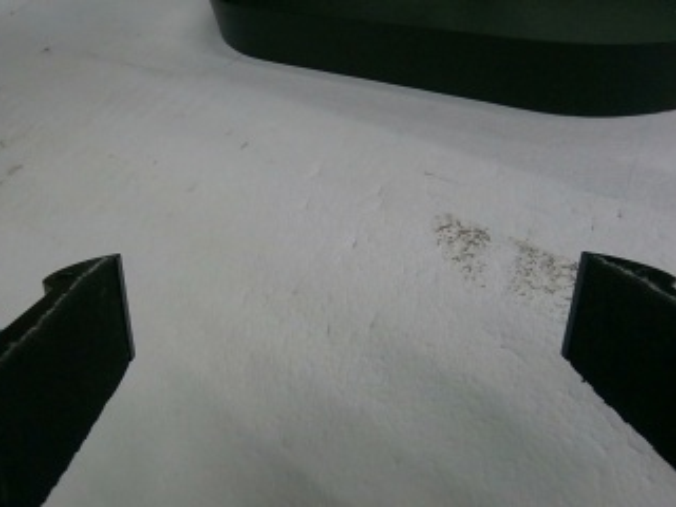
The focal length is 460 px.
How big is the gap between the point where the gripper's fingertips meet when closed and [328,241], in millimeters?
53

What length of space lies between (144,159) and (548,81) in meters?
0.177

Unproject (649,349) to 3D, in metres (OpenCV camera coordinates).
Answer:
(0.048, 0.015, 0.075)

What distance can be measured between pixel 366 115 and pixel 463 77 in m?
0.044

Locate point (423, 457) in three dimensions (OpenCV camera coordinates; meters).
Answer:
(0.021, 0.051, 0.118)

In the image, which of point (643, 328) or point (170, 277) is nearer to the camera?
point (643, 328)

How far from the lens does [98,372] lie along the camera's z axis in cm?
7.6

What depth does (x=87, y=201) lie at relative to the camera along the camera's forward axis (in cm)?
19.9

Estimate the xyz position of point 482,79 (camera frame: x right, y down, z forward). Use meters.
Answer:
(0.060, -0.073, 0.198)

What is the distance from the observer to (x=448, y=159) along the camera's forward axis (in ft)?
0.600

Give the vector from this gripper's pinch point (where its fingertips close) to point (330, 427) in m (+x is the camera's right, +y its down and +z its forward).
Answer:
(-0.001, 0.041, 0.012)

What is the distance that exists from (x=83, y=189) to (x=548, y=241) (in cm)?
19.5

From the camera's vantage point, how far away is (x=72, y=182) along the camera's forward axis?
209 mm

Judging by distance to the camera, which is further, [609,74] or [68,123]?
[68,123]

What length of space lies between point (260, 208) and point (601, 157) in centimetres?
12.6

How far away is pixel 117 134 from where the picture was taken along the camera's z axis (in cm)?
23.0

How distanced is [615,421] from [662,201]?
7.9 cm

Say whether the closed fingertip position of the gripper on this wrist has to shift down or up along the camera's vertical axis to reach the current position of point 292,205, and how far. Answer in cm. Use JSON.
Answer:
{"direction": "up", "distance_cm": 2.5}

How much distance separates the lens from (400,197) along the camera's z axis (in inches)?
6.84

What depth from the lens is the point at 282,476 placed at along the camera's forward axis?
0.118m

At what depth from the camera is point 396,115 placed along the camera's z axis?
205 millimetres

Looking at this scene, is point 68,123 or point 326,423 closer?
point 326,423

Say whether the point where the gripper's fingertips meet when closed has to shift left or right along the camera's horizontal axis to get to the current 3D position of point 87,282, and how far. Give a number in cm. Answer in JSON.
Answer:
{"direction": "left", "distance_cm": 4.1}

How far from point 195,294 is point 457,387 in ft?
0.297

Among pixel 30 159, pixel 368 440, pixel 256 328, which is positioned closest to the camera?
pixel 368 440

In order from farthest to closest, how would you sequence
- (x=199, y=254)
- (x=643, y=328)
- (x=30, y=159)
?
(x=30, y=159) > (x=199, y=254) > (x=643, y=328)

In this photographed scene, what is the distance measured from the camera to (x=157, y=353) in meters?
0.146
